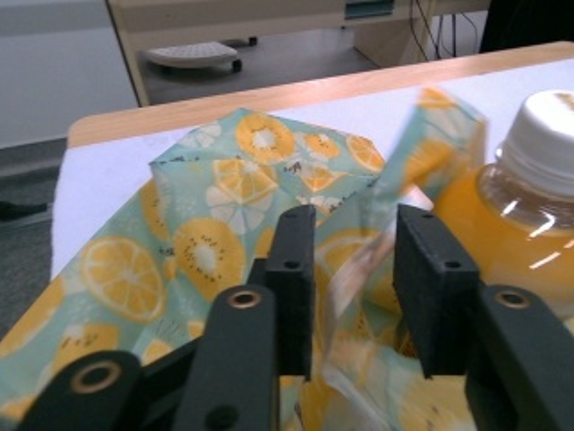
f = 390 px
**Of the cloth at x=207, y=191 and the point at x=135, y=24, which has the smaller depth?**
The cloth at x=207, y=191.

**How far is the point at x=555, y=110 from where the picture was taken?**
0.100 metres.

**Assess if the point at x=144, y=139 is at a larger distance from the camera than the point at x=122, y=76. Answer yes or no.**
No.

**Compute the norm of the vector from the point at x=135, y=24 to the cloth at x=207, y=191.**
1.265 metres.

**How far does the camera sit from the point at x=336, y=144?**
0.313 metres.

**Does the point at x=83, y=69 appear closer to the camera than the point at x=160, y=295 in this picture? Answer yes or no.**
No.

